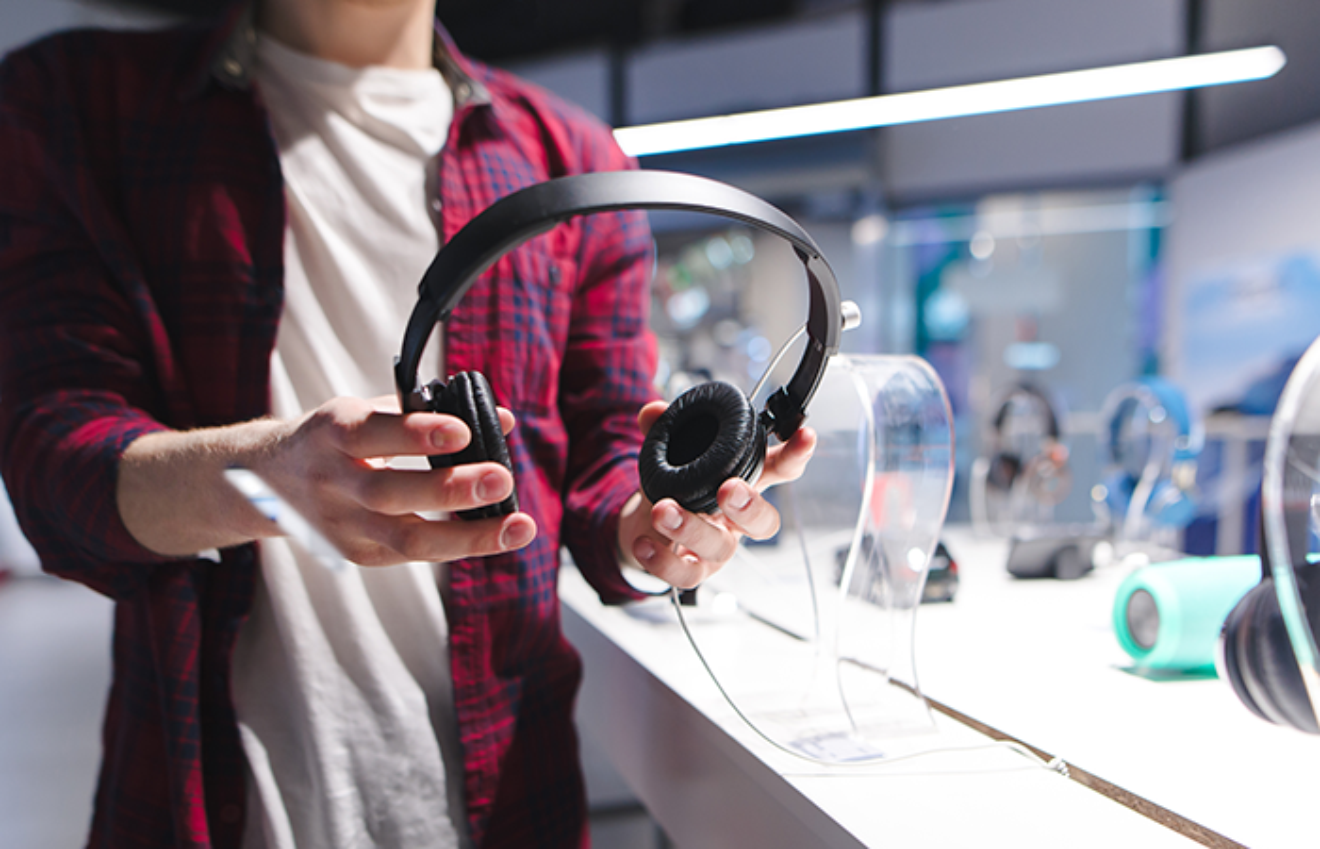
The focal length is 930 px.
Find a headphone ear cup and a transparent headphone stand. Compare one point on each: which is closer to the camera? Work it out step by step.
Headphone ear cup: pixel (483, 432), depth ≈ 39.7 cm
Transparent headphone stand: pixel (838, 574), depth ≈ 65.8 cm
Depths: 39.7 < 65.8
Answer: headphone ear cup
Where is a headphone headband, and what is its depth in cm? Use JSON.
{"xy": [613, 199], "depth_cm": 40.1}
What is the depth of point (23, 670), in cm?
70.6
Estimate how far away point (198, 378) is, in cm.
54.1
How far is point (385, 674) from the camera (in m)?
0.573
